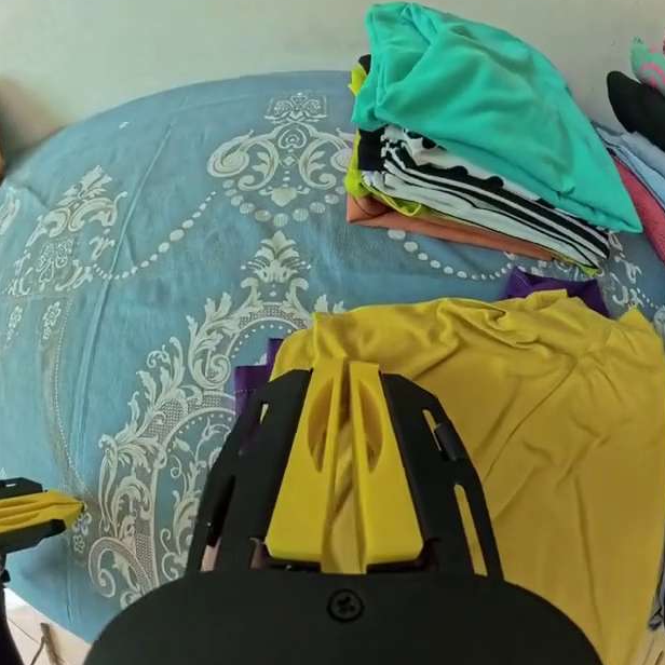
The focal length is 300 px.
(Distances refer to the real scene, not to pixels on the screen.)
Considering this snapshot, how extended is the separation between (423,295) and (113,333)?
363 millimetres

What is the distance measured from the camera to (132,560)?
211 millimetres

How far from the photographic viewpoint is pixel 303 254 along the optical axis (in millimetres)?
343

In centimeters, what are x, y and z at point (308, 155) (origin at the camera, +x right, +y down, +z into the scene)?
(-3.8, -26.4, 41.8)

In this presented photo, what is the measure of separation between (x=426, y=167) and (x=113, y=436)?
41.3cm

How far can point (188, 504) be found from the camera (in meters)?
0.238

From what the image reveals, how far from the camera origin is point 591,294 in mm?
289

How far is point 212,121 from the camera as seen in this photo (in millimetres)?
474

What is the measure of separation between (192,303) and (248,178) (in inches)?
8.09

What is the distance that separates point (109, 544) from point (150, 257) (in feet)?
1.124

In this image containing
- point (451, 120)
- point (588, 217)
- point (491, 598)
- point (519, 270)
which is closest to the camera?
point (491, 598)

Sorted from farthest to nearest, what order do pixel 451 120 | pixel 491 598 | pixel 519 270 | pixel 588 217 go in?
pixel 519 270
pixel 588 217
pixel 451 120
pixel 491 598

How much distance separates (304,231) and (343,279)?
0.272 feet

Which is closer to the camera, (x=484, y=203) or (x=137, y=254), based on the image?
(x=484, y=203)

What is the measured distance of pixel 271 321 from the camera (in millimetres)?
308

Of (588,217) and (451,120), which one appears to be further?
(588,217)

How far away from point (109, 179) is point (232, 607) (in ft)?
2.123

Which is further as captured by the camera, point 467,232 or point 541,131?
point 467,232

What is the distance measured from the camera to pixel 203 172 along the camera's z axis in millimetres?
415

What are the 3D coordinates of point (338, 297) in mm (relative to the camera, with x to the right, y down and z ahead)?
(6, -37, 319)

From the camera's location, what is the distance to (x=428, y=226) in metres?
0.339

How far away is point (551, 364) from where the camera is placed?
0.190m

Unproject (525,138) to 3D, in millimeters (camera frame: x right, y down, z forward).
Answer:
(168, -182, 212)
